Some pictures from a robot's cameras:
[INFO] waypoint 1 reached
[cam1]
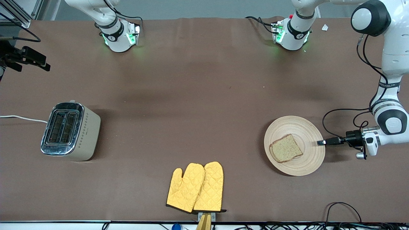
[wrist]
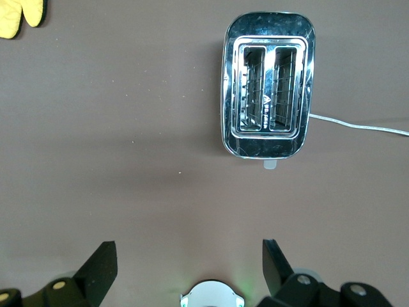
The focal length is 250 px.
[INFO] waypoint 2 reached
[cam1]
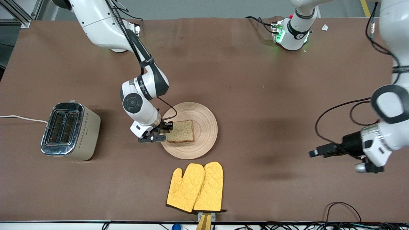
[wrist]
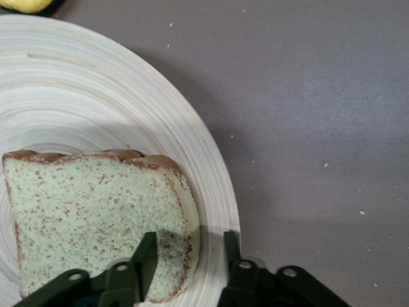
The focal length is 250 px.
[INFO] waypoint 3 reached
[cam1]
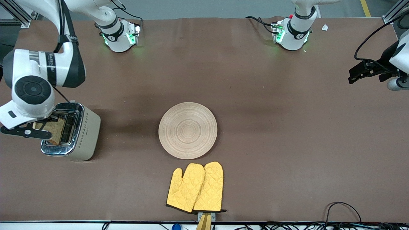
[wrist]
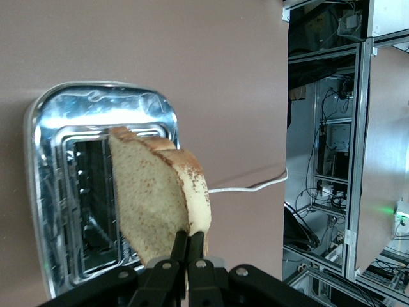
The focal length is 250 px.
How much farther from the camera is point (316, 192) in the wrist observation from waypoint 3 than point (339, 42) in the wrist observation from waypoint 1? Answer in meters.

1.648 meters

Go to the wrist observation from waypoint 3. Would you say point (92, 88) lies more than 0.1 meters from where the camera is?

Yes

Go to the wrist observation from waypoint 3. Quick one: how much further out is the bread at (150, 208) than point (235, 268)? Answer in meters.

Around 0.067 meters

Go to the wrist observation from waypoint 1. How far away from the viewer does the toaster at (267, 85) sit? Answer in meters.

Around 0.414 meters

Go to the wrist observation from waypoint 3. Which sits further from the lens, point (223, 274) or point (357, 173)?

Point (357, 173)

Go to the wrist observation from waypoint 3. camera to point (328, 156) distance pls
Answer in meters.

Around 2.237 meters

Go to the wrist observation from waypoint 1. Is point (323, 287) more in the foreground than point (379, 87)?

Yes

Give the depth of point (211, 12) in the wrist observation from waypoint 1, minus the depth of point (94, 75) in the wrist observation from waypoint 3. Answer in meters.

0.161 meters

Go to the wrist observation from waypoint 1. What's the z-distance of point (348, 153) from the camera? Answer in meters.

Around 0.610 meters

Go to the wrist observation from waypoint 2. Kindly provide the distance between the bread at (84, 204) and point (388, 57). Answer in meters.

Around 0.230 meters

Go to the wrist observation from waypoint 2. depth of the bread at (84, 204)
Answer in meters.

Around 0.163 meters

